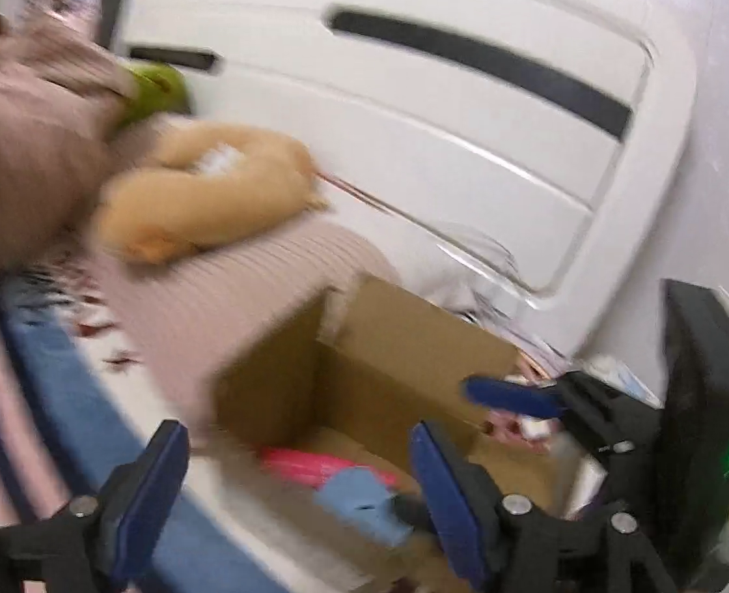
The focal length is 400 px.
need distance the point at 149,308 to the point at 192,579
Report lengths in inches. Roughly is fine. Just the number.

12

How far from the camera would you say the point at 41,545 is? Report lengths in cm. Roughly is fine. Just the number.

5

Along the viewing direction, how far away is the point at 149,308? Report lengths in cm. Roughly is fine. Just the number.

41

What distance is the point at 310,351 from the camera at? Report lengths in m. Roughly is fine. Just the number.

0.32

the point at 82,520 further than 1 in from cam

Yes

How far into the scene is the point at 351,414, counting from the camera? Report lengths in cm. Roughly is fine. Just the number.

37

